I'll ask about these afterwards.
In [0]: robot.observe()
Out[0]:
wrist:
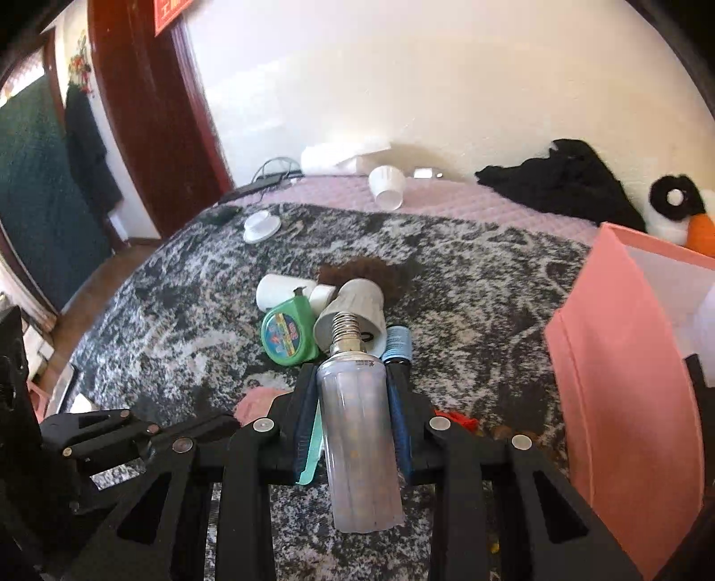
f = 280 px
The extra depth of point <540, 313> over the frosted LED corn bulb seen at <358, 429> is 13.2 cm.
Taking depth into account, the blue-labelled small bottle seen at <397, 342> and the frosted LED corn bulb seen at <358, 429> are 13.3 cm apart.
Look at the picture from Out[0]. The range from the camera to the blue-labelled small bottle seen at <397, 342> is 22.1 cm.
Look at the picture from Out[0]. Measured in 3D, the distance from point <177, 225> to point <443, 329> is 155.8 cm.
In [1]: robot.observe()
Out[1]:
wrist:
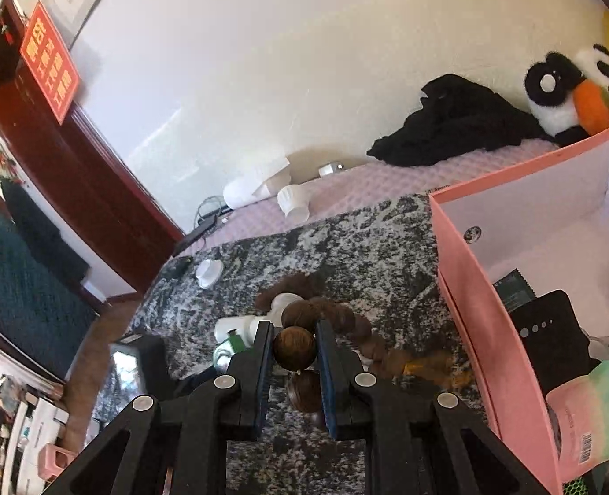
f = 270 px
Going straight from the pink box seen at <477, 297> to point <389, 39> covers 49.8 cm.
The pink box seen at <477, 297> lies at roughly 14.6 cm from the camera.
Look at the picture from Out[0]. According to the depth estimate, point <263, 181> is 59.8 cm from the camera.
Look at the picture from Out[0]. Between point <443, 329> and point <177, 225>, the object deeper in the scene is point <177, 225>.
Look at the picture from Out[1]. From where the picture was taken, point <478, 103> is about 37.4 cm away.
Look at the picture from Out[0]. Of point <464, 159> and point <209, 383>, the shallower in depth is point <209, 383>.
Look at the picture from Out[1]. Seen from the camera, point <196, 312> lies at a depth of 44.7 cm.
